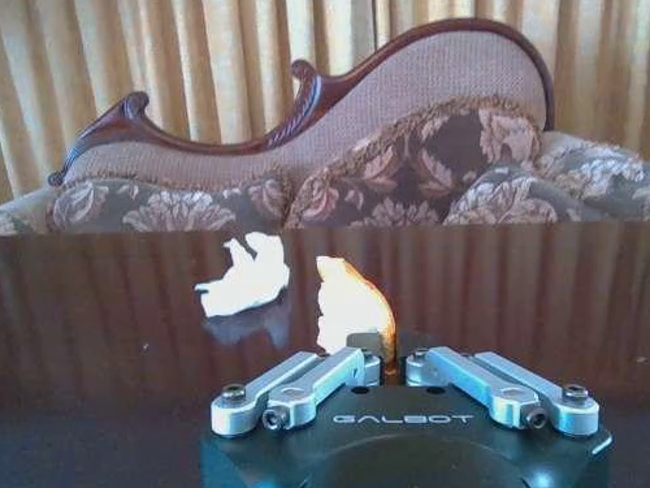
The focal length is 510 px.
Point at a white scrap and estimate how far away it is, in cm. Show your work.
Position in the image: (246, 277)
Opposite edges: (195, 290), (284, 260)
Apparent size = √((284 − 195)² + (290 − 260)²) = 94 px
Physical size ≈ 7.1 cm
Distance = focal length × physical size ÷ apparent size = 510 × 7.1 ÷ 94 = 38.5 cm
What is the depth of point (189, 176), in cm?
165.0
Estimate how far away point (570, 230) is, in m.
0.51
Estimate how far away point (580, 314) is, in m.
0.36
